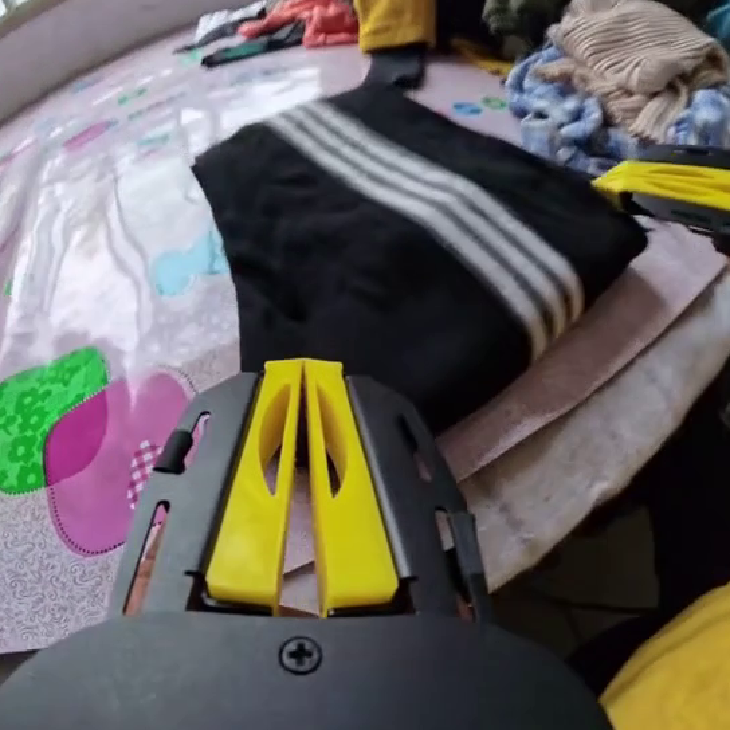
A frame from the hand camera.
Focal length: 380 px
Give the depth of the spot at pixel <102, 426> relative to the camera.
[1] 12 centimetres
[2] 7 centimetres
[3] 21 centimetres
3
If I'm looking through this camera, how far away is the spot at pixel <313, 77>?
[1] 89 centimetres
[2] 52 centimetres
2
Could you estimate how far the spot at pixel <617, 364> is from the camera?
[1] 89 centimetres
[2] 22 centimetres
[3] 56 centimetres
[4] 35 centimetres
2
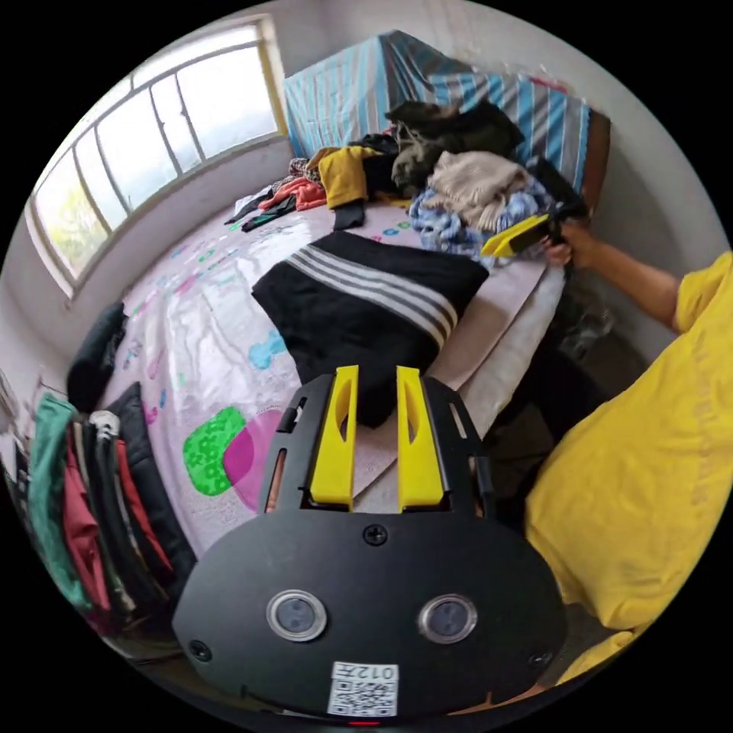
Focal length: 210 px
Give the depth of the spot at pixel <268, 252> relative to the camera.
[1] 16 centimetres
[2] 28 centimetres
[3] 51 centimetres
3
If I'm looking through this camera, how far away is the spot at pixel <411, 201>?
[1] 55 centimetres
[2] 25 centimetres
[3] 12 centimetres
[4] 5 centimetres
1
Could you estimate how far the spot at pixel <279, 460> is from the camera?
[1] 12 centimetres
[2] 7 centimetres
2
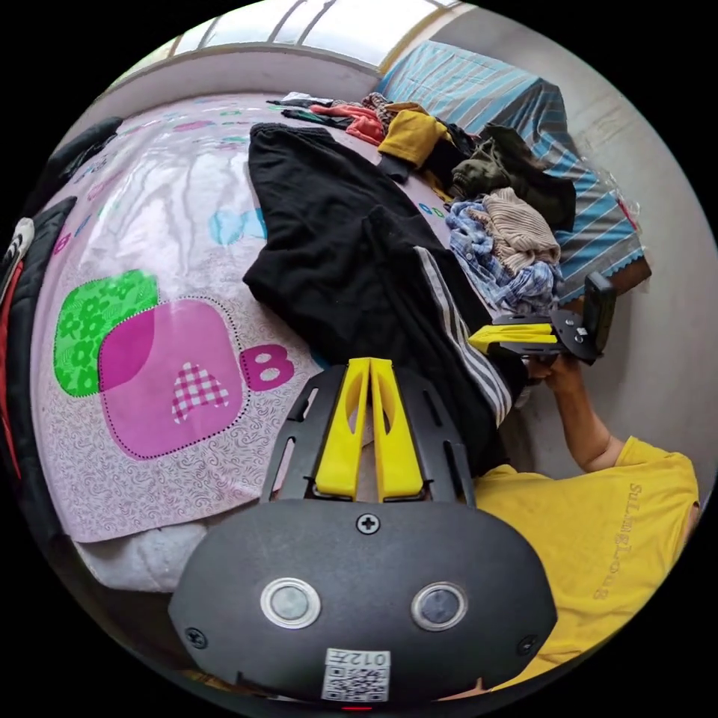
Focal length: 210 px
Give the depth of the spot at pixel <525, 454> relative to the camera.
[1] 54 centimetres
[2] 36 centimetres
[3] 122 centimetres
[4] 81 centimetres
3
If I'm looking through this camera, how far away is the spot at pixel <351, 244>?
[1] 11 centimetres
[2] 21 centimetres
2
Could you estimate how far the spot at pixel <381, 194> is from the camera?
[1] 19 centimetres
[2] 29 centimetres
2
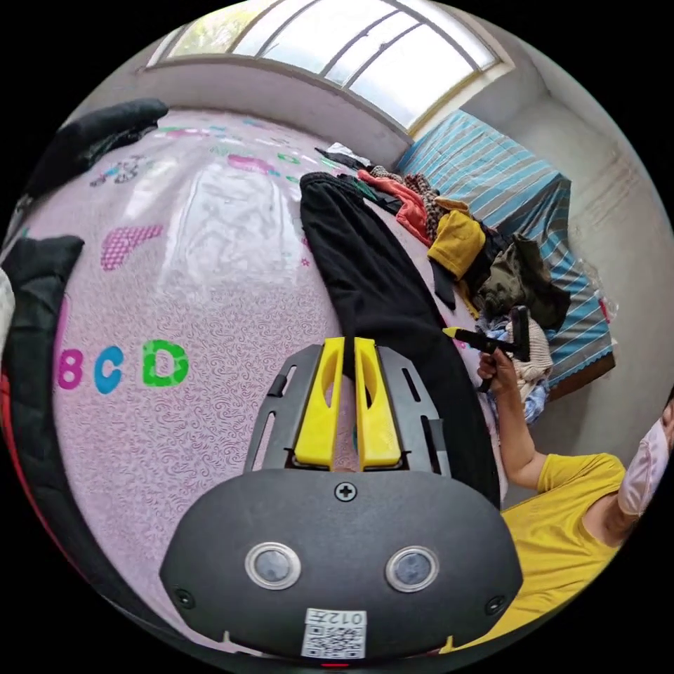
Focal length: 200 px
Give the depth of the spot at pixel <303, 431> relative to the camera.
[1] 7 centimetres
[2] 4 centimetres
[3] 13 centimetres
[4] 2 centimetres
1
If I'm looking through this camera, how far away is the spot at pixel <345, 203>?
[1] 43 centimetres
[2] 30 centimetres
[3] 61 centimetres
2
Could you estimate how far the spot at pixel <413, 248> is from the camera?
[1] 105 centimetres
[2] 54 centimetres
2
